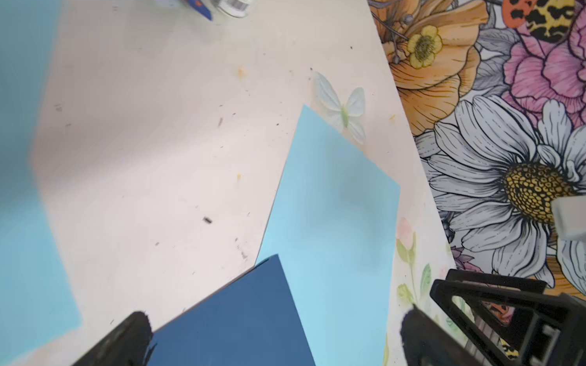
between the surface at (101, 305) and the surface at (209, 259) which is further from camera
The surface at (209, 259) is the more distant one.
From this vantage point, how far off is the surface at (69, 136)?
The depth is 17.1 cm.
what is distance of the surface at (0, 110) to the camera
Close to 15.1 cm.
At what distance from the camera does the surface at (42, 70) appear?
I'd say 16.7 cm.
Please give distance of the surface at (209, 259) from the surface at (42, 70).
It comes to 17.0 cm.
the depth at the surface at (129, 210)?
It's 18.7 cm away.
